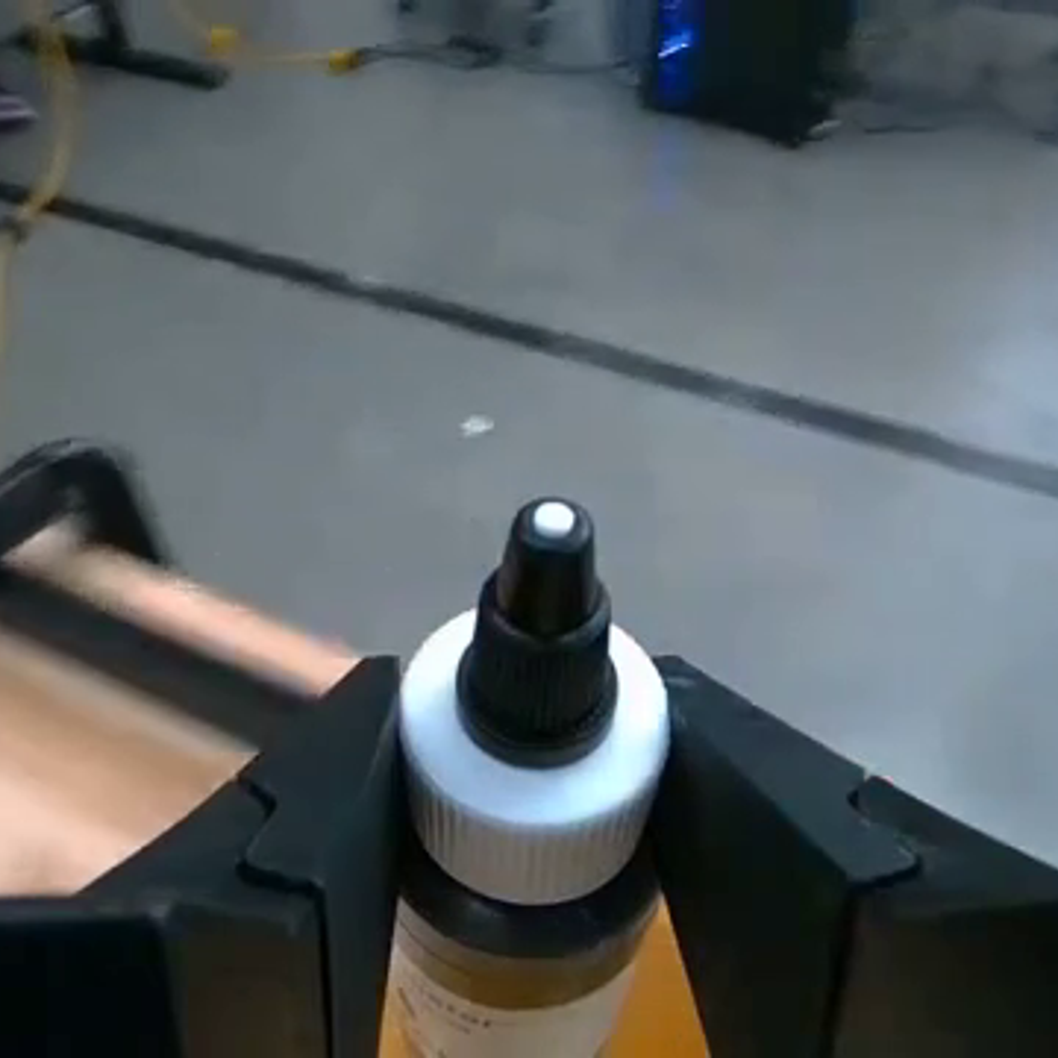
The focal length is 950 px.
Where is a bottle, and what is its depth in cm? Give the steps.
Pixel: (530, 700)
Opposite edges: (410, 776), (656, 784)
Size in the image = sqrt((656 - 410)^2 + (784 - 776)^2) = 246 px
Real size ≈ 2.3 cm
Distance from the camera = focal length * real size / size in the image = 950 * 2.3 / 246 = 8.9 cm
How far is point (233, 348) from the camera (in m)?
1.814
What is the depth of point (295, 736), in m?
0.084
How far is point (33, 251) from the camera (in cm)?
207.3
